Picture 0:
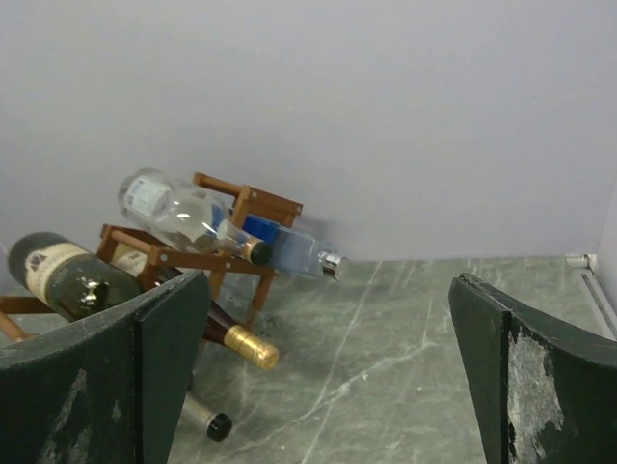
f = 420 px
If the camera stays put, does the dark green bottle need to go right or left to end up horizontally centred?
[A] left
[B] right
[B]
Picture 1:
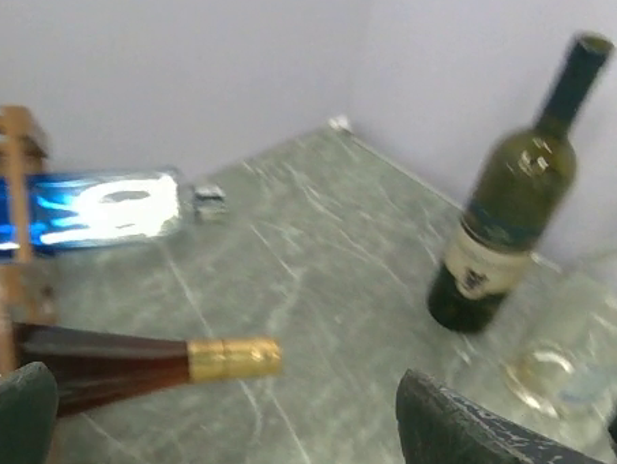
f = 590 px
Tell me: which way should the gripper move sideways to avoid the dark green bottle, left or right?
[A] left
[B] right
[A]
